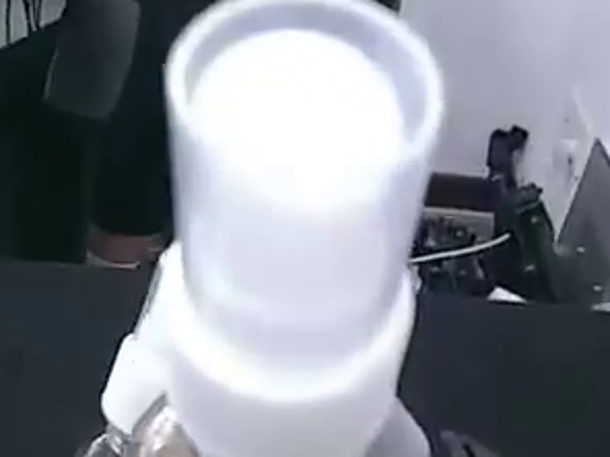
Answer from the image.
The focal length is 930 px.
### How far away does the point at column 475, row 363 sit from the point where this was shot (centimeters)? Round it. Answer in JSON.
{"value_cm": 38}

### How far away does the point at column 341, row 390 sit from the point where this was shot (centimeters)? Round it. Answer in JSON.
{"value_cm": 10}

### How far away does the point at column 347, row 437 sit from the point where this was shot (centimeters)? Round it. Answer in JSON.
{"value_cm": 11}

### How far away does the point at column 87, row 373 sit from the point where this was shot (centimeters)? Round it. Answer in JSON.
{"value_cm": 36}

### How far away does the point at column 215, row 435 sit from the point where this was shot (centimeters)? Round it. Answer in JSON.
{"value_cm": 10}

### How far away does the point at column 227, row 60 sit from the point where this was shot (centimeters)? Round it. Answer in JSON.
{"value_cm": 9}

